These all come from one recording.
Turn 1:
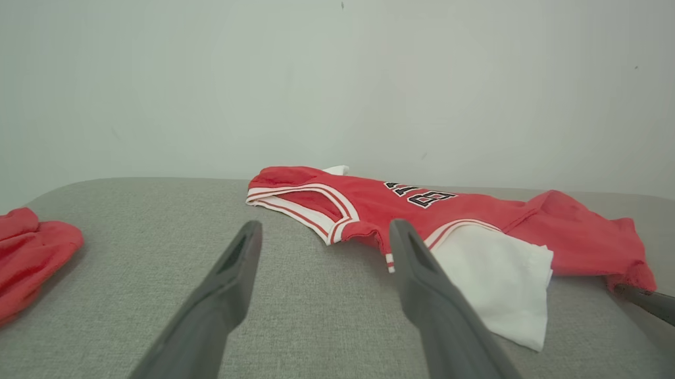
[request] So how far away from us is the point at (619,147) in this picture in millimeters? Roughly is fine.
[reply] 678 mm
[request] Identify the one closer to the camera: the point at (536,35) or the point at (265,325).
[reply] The point at (265,325)
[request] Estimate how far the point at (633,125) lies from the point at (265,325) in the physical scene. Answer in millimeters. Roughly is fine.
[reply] 819 mm
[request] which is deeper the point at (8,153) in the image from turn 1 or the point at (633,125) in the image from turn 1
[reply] The point at (633,125) in the image from turn 1
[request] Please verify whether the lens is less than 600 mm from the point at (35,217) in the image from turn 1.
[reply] Yes
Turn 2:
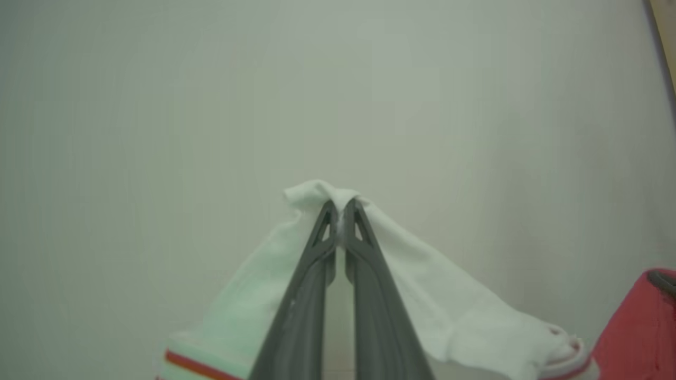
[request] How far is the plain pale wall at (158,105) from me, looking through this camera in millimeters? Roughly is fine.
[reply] 334 mm
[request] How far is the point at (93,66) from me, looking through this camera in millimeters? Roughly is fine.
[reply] 312 mm
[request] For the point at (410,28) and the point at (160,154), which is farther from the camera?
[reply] The point at (410,28)
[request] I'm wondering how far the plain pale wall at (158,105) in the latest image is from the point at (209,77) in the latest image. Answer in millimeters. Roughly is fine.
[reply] 78 mm
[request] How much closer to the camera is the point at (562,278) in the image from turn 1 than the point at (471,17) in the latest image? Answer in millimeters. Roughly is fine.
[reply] 174 mm
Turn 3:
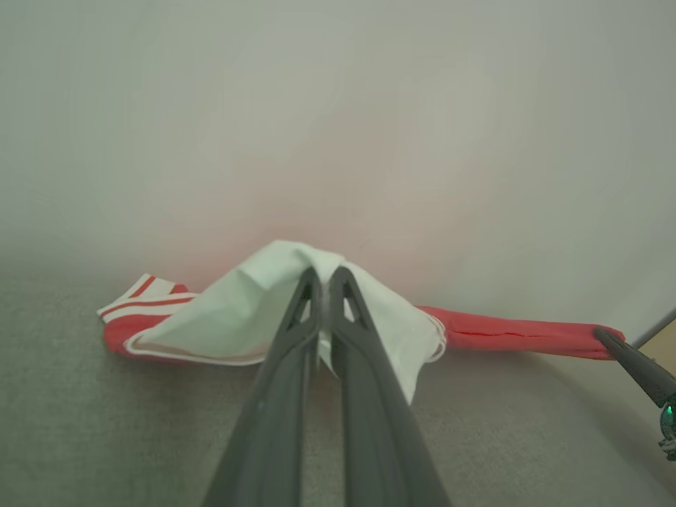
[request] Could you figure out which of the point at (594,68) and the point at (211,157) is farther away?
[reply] The point at (594,68)
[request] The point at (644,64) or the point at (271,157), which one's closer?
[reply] The point at (271,157)
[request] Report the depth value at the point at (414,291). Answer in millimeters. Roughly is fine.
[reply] 459 mm
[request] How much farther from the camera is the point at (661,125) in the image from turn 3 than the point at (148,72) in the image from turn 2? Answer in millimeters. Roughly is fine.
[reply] 132 mm
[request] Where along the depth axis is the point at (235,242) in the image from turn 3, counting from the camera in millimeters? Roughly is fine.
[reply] 319 mm
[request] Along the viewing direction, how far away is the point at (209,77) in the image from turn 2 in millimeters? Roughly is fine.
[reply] 357 mm
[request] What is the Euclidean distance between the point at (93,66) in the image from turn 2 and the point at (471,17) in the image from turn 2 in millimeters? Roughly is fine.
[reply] 623 mm
